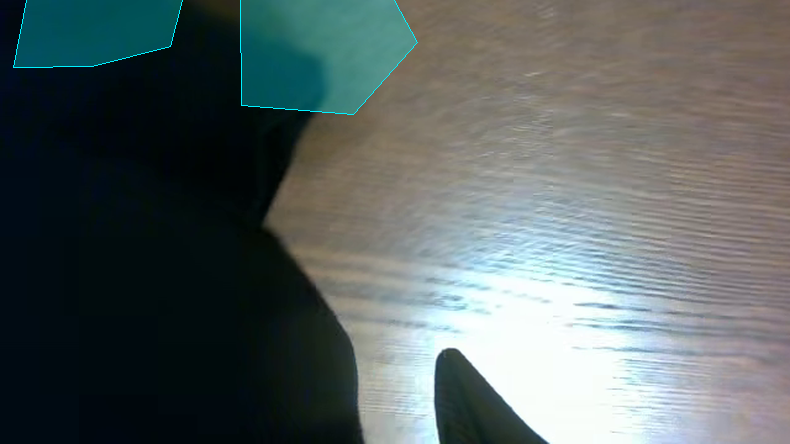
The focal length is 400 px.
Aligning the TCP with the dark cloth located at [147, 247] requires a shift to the left.
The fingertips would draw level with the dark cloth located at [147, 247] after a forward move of 28 mm.
